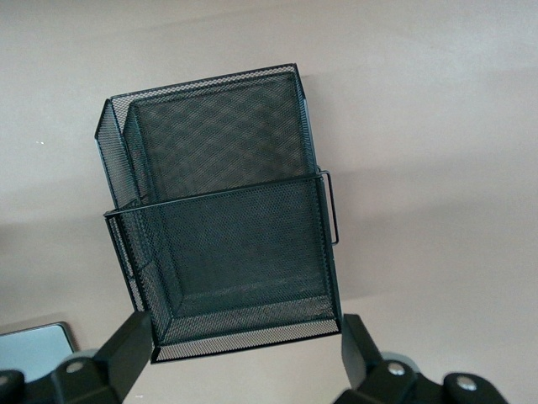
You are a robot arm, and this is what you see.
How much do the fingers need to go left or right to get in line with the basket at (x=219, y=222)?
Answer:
68 mm to the left
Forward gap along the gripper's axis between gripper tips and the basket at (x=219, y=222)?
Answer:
358 mm
